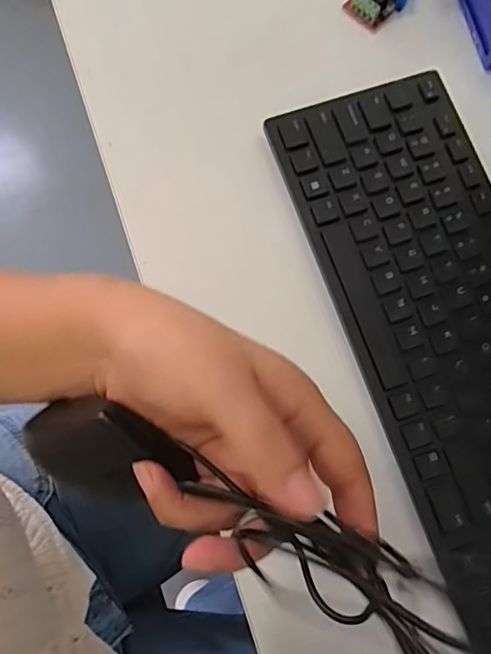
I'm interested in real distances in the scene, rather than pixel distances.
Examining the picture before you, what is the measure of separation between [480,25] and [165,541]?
496 mm

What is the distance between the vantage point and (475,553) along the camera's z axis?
0.30 m

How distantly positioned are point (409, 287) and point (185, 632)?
39.2cm

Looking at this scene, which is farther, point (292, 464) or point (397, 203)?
point (397, 203)

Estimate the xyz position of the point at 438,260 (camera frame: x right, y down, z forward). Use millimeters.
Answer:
(123, -39, 359)

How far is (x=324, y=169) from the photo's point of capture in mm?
382

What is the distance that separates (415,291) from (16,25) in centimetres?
146.7

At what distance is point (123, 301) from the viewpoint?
23.9 cm

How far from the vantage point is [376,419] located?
326mm

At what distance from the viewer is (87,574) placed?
1.389ft

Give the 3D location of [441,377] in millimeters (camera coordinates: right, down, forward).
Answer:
(119, 33, 333)

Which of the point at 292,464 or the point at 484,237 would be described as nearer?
the point at 292,464

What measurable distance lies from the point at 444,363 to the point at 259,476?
0.612 ft

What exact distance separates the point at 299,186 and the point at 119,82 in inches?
6.53

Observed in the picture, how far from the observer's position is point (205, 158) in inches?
17.67

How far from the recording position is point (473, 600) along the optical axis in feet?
0.94

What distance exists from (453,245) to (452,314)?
46 mm

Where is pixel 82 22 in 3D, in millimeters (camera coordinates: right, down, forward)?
(-110, -205, 425)

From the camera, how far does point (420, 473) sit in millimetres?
314

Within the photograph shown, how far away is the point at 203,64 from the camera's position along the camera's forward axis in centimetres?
44.8
